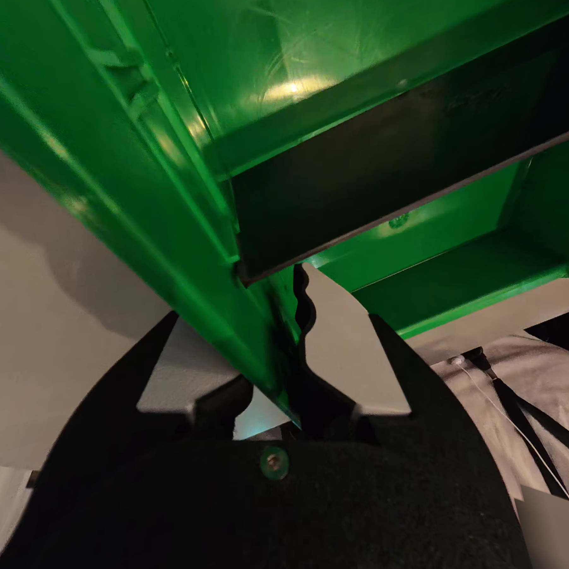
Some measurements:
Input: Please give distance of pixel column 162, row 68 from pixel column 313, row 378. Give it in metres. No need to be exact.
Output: 0.11
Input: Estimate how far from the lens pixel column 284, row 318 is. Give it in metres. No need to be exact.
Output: 0.12
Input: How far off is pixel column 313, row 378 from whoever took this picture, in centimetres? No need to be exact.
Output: 7
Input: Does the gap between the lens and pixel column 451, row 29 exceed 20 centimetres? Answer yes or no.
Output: No
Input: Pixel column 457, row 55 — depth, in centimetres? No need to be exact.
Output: 12
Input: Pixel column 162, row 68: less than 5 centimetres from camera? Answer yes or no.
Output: No
